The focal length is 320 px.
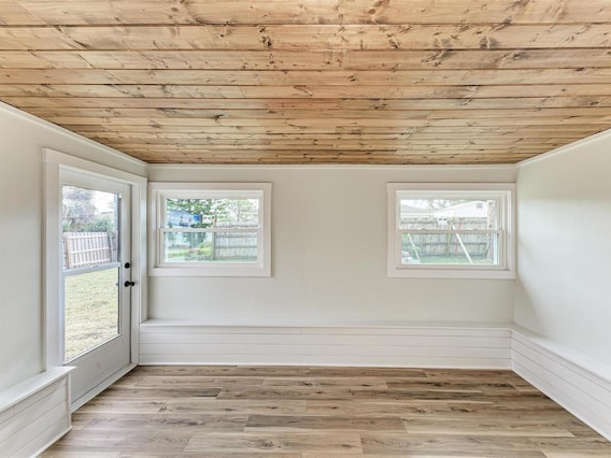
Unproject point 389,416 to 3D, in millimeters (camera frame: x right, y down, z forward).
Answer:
(677, 1496, 2519)

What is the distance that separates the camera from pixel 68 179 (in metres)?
2.66

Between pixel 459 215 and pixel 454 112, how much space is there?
6.53 ft

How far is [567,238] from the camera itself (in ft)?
9.08

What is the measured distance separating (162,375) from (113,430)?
869mm

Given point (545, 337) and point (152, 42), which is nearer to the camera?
point (152, 42)

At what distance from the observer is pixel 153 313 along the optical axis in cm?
375

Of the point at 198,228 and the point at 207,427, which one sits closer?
the point at 207,427

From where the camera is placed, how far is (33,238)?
2.27m

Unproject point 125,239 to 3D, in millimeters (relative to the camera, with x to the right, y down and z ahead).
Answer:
(-1910, 108, 3458)

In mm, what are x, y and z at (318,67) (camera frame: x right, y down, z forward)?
(68, -788, 1548)

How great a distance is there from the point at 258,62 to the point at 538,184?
309 centimetres

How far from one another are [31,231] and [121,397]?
5.31 feet

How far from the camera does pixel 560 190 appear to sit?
284 cm

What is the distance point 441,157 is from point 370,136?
115cm

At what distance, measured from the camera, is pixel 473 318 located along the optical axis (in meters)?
3.57

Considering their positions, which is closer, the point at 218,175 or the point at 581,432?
the point at 581,432

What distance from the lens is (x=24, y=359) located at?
2.20 metres

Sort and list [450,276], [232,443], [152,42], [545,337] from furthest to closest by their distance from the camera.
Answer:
[450,276], [545,337], [232,443], [152,42]

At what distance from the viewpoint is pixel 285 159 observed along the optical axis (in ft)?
11.4

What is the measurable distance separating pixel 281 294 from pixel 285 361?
0.73 m

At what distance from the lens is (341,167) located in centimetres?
364

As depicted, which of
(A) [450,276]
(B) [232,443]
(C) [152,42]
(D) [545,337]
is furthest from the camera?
(A) [450,276]
